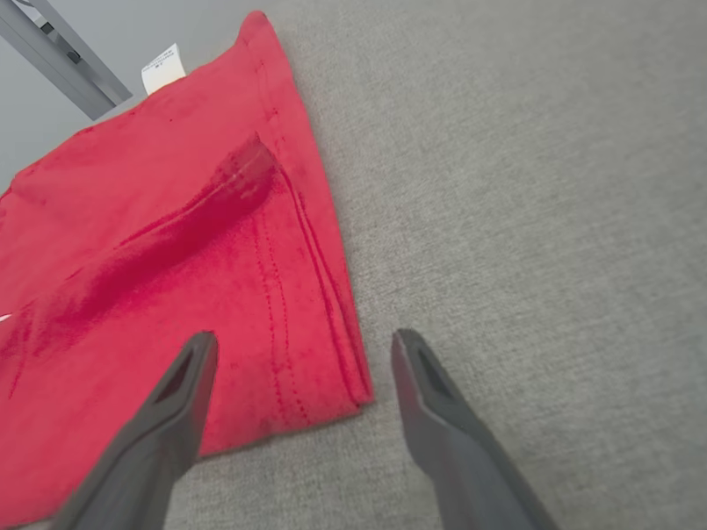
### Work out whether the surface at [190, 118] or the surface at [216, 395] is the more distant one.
the surface at [190, 118]

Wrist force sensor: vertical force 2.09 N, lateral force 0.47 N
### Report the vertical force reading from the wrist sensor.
2.09 N

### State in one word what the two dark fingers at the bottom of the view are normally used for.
Gripping

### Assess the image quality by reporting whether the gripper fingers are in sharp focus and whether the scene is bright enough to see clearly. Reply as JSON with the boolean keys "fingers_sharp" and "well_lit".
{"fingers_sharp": false, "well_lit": true}

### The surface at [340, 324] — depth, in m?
roughly 0.117 meters

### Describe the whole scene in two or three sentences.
A red piece of fabric with stitched seams lies on a grey, textured surface, with a white tag sticking out at its far edge. Two dark gripper fingers reach in from the bottom of the view, one over the fabric and the other just to the right of its edge. A metallic strip or frame is partly visible in the top left corner.

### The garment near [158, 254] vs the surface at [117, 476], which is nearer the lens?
the surface at [117, 476]

